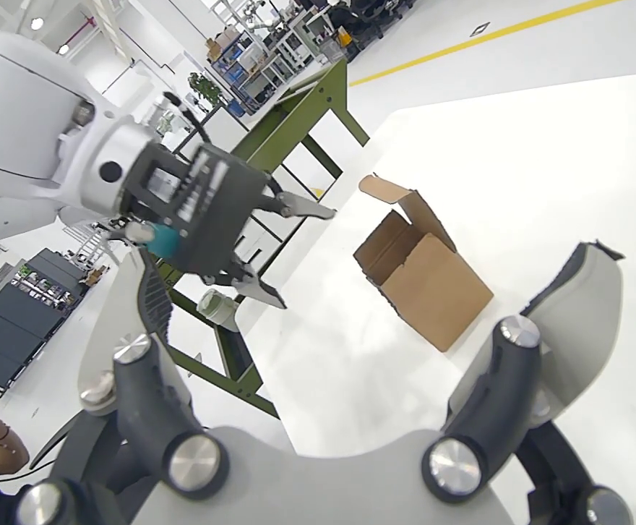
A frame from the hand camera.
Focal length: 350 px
Checking: how far is the carton near column 436, row 293 from my camera right now? -> 32.9 cm
Say the depth of the point at column 328, row 50. -> 433.4 cm
What's the camera depth reading for the point at column 345, row 317? -> 50.7 cm
Please compute the straight-line distance between the point at column 249, row 419 and the carton near column 436, row 293. -> 140.8 cm
Please report the distance between the lens and the point at column 353, row 452. -> 37.4 cm
Is the point at column 352, row 171 nearer the camera than the point at column 332, row 23 is? -> yes
